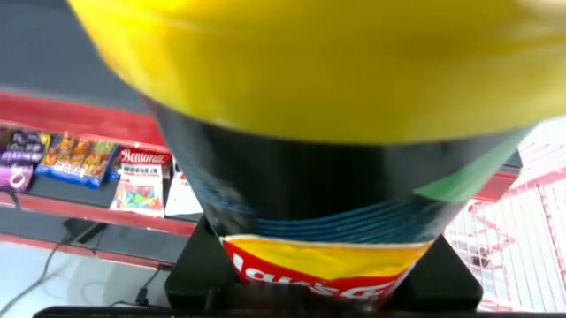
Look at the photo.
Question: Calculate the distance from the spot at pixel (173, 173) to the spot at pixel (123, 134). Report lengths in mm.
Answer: Around 393 millimetres.

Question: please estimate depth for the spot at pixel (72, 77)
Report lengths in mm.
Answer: 328 millimetres, roughly.

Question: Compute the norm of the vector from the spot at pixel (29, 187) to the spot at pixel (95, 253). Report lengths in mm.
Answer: Close to 426 millimetres.

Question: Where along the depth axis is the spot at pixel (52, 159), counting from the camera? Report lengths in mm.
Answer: Roughly 696 millimetres.

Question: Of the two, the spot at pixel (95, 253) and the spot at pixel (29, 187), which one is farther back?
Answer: Looks like the spot at pixel (95, 253).

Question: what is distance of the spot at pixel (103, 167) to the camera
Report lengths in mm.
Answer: About 694 millimetres from the camera.

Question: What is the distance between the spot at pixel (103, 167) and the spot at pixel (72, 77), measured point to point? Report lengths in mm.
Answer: Looks like 427 millimetres.

